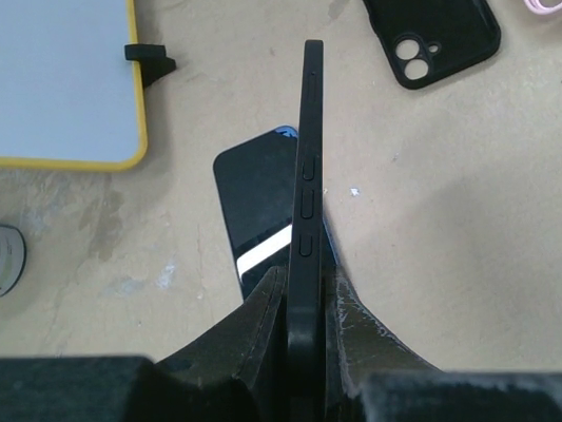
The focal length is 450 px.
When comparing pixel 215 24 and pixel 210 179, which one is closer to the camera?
pixel 210 179

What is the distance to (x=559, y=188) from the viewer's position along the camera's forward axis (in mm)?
257

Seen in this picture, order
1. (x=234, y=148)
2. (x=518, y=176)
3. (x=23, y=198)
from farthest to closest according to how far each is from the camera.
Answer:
(x=23, y=198), (x=234, y=148), (x=518, y=176)

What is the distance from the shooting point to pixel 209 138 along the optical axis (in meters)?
0.36

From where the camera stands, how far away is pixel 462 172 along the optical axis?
0.925 ft

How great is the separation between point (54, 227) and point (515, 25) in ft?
1.29

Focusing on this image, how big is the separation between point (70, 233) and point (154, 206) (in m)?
0.08

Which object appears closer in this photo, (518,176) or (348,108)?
(518,176)

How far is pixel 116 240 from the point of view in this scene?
0.38 meters

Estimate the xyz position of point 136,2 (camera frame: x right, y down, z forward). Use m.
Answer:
(-0.132, -0.192, 0.429)

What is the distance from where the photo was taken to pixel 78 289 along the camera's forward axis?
1.257 feet

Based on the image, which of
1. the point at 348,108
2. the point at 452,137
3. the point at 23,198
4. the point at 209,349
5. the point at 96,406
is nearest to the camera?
the point at 96,406

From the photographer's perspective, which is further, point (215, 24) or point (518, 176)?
point (215, 24)

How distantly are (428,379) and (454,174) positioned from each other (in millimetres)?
274

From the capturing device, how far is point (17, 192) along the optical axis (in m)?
0.43

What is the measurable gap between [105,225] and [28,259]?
8.1cm

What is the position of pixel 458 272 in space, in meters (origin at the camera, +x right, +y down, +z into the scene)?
(0.110, 0.038, 0.272)

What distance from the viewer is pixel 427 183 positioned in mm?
290

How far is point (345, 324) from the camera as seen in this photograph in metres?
0.09

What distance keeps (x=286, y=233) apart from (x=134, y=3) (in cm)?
27.3

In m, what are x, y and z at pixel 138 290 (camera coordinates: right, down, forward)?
(-0.107, 0.060, 0.361)

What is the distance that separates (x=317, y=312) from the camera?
9.9 cm
